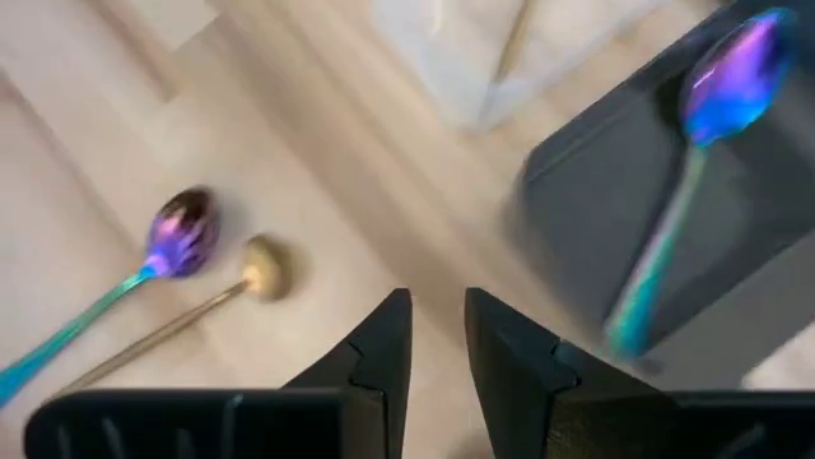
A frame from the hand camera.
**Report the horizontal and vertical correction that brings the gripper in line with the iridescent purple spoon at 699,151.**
Right by 16.7 cm and up by 1.3 cm

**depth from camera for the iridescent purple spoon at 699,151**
24.8 cm

